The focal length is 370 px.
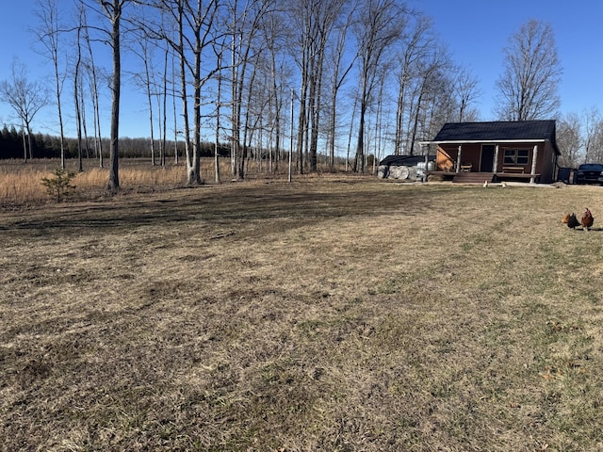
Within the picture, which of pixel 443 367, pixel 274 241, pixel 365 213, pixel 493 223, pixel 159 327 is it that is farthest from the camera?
pixel 365 213

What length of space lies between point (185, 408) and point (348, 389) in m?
0.95

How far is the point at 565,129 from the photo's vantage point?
189 ft

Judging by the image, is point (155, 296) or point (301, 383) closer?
point (301, 383)

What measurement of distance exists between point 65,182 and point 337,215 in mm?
8168

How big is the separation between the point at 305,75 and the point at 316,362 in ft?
90.6

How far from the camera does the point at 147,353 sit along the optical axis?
2.62m

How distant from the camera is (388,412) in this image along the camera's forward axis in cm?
204

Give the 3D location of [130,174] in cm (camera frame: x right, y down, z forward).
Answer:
(-811, -244, 1764)

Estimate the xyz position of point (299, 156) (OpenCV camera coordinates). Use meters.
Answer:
(-0.18, -5.18, 27.83)

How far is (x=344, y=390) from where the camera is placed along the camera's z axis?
2.24 m

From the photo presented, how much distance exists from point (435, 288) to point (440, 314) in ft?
2.26

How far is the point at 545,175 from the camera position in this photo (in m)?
22.9

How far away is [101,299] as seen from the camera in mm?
3537

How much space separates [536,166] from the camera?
69.8 ft

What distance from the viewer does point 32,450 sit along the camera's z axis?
1737mm

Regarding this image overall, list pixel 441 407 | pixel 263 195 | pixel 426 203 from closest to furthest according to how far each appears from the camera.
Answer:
pixel 441 407 < pixel 426 203 < pixel 263 195

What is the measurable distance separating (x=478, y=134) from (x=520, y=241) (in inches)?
716

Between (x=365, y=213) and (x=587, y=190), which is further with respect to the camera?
(x=587, y=190)

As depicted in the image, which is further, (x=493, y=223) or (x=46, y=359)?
(x=493, y=223)

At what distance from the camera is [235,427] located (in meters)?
1.91

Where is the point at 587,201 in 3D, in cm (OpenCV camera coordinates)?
(892, -75, 1160)

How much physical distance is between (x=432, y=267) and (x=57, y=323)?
400 centimetres
